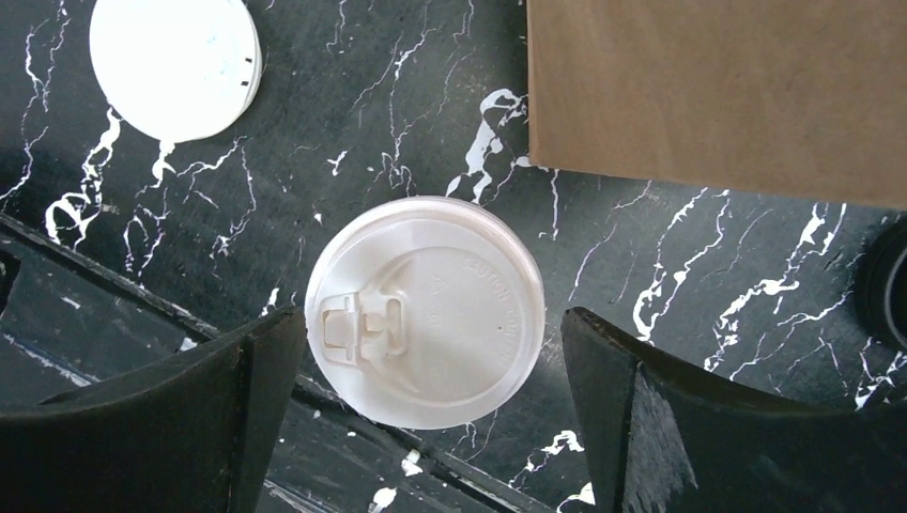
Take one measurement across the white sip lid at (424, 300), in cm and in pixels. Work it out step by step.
Actual size: about 8.5 cm
Edge pixels: (424, 197), (424, 428)
Size in the image = 428 - 197 = 231 px
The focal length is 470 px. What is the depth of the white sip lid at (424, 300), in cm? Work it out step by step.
Distance = focal length * actual size / size in the image = 470 * 8.5 / 231 = 17.3 cm
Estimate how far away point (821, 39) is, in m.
0.061
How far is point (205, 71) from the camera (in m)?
0.253
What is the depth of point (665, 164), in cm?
11.6
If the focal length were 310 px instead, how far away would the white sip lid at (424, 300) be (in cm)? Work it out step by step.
Distance = focal length * actual size / size in the image = 310 * 8.5 / 231 = 11.4 cm
